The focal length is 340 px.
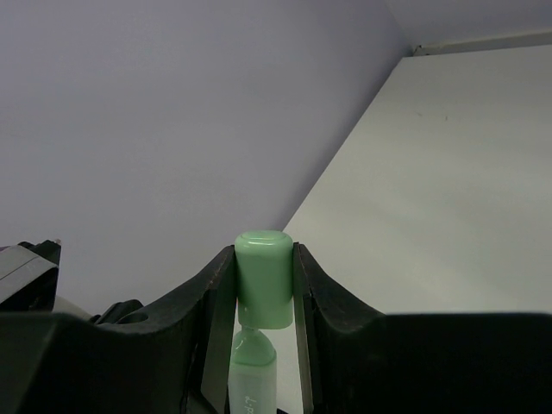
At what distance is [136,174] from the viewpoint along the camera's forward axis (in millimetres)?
532

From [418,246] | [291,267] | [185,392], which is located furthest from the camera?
[418,246]

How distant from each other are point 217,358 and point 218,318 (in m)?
0.01

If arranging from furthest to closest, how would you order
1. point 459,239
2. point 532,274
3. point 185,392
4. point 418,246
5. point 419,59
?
point 419,59, point 418,246, point 459,239, point 532,274, point 185,392

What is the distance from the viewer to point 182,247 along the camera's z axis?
606 millimetres

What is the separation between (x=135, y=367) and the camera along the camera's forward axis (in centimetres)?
4.9

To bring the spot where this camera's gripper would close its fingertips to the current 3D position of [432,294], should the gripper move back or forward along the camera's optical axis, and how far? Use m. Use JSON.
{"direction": "forward", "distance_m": 0.253}

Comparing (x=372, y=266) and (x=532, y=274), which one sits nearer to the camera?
(x=532, y=274)

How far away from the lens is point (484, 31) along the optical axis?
1.844 ft

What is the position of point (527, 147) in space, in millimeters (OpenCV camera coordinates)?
(310, -78, 418)

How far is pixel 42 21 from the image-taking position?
0.42 m

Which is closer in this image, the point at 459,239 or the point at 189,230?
the point at 459,239

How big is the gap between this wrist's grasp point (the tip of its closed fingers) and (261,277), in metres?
0.01

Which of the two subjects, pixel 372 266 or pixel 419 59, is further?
pixel 419 59

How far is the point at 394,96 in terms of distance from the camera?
652 millimetres

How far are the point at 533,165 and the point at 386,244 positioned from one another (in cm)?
20.0

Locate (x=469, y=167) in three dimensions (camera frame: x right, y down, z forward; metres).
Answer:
(0.260, -0.056, 0.458)

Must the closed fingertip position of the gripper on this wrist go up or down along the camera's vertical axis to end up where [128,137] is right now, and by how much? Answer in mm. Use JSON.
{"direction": "up", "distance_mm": 127}

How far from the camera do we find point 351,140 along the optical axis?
673 millimetres

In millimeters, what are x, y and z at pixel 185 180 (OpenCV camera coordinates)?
(-155, -48, 571)

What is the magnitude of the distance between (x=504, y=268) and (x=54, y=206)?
1.928ft

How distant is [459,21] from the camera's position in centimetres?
57.5

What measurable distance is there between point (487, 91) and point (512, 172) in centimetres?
16.2

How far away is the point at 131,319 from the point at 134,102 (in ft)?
1.63

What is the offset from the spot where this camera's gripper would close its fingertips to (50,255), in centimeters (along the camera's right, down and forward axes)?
(-11.0, 0.4, 2.2)

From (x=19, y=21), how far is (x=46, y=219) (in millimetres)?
257

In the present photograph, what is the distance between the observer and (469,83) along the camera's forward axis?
53.9 centimetres
